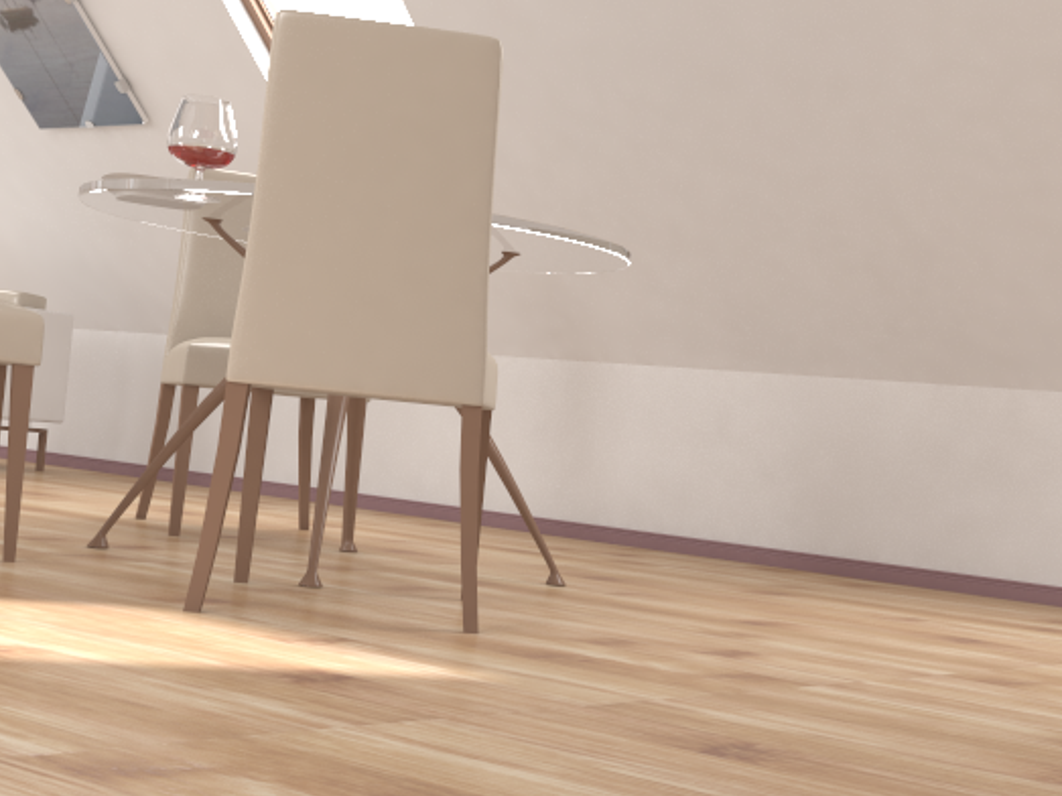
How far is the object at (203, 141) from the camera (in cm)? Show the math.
Opposite edges: (201, 96), (201, 176)
True size ~ 16.1 cm
Size in the image = 176 - 96 = 80 px
Focal length ~ 1800 px
Distance = focal length * true size / size in the image = 1800 * 16.1 / 80 = 362.3 cm
